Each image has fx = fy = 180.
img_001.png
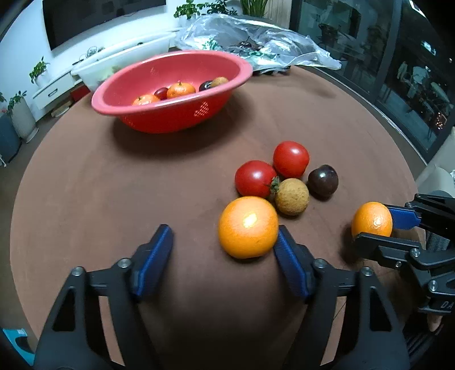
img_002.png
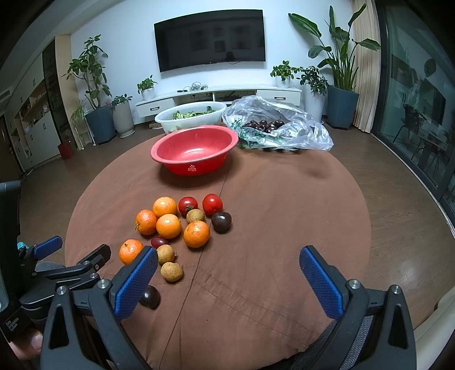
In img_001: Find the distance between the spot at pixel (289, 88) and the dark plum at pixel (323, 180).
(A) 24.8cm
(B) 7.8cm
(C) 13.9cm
(A)

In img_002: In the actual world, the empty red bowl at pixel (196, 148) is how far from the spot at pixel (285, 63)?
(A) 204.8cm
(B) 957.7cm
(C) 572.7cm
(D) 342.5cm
(A)

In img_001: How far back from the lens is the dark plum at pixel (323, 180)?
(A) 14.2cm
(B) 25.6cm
(A)

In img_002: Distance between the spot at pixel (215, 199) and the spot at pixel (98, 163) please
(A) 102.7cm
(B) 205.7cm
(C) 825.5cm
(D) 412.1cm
(B)

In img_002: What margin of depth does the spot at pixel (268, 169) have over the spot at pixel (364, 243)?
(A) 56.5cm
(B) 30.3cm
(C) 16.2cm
(C)

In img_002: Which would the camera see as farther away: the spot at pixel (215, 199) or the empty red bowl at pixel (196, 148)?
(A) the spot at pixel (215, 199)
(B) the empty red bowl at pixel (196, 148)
(B)

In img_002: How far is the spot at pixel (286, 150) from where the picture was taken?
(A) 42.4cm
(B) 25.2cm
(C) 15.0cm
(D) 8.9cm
(A)

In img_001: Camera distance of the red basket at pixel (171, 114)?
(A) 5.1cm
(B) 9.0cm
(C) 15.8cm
(C)

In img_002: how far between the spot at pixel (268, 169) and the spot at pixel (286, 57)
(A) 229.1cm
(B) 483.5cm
(A)

